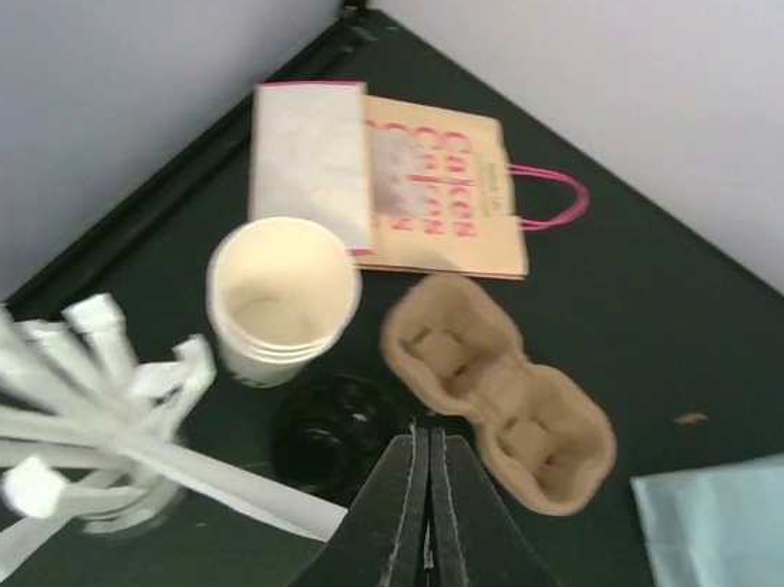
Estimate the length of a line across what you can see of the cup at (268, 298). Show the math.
Physical size: about 9.6 cm
Opposite edges: (217, 338), (341, 243)
Size in the image = sqrt((341 - 217)^2 + (338 - 243)^2) = 156 px
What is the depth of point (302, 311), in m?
0.432
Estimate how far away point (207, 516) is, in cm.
39.1
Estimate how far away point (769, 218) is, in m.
0.679
